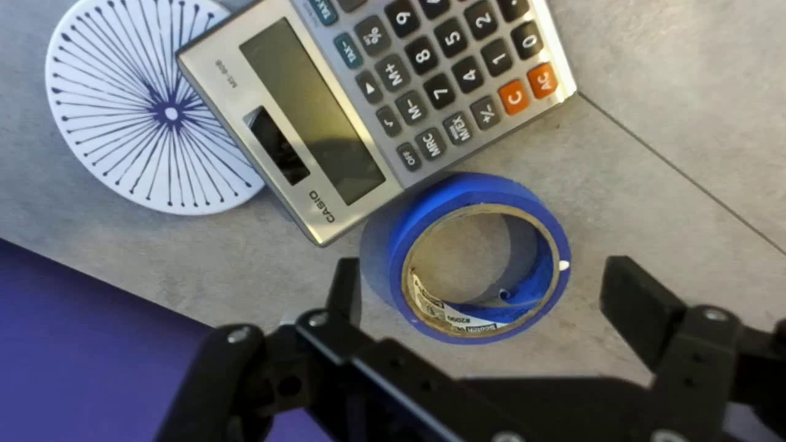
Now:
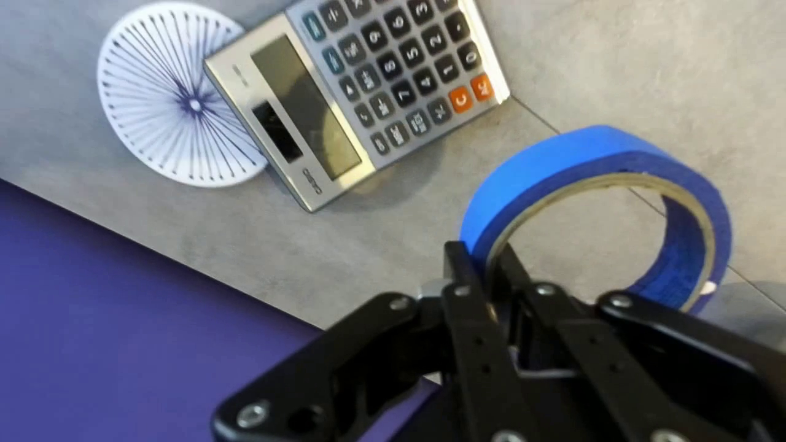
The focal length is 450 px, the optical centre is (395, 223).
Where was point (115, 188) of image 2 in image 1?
[77, 220]
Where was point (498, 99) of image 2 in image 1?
[560, 96]
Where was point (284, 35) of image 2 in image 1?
[282, 19]
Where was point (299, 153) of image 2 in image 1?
[305, 172]
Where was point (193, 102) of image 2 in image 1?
[168, 110]
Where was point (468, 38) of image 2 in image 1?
[525, 16]
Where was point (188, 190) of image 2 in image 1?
[167, 220]
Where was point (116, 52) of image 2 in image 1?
[66, 48]
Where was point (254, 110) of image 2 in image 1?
[245, 118]
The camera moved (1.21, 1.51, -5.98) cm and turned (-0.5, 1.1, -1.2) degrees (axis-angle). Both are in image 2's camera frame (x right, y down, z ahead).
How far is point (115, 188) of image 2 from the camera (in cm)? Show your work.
Match in image 1: (77, 220)
Lens distortion: small
Without the rotation = (77, 220) rotated by (0.5, -1.1, 1.2) degrees = (64, 209)
Disparity in x = 64 - 115 = -51 px
Pixels from centre = 64 - 395 = -331 px
Depth = (focal length * move right - pixels from centre * move ahead) / disparity = (450 * 1.21 - (-331) * (-5.98)) / (-51) = (544.5 - 1979.38) / (-51) = -1434.88 / (-51) = 28.1 cm
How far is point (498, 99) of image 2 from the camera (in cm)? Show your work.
Match in image 1: (560, 96)
Lens distortion: small
Without the rotation = (560, 96) rotated by (0.5, -1.1, 1.2) degrees = (553, 96)
Disparity in x = 553 - 498 = 55 px
Pixels from centre = 553 - 395 = 158 px
Depth = (focal length * move right - pixels from centre * move ahead) / disparity = (450 * 1.21 - 158 * (-5.98)) / 55 = (544.5 - (-944.84)) / 55 = 1489.34 / 55 = 27.1 cm
